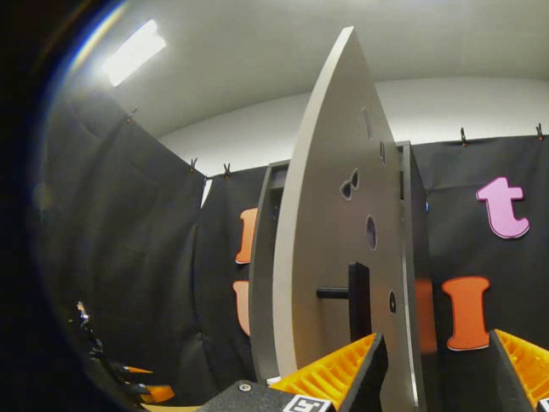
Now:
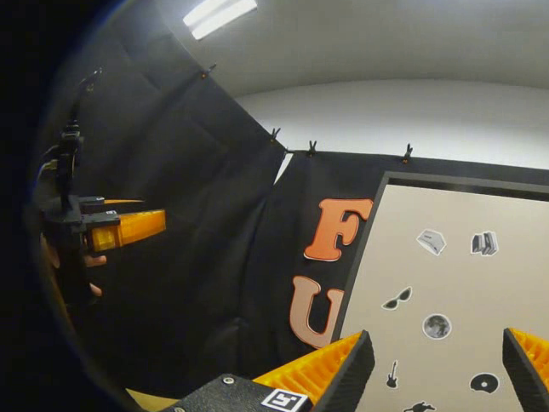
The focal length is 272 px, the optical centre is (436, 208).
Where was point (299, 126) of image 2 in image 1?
[214, 152]
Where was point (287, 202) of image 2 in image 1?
[214, 221]
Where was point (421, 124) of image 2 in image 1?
hidden
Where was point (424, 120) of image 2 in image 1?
hidden
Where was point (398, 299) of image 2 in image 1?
hidden
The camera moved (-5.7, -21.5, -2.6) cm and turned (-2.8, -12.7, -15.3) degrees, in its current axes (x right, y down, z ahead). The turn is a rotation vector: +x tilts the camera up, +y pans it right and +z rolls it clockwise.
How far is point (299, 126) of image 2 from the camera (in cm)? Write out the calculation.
Match in image 1: (214, 152)
Lens distortion: too large to triangulate
Depth ≈ 190.2 cm
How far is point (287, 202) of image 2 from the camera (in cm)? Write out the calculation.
Match in image 1: (214, 221)
Lens distortion: too large to triangulate
Depth ≈ 119.8 cm
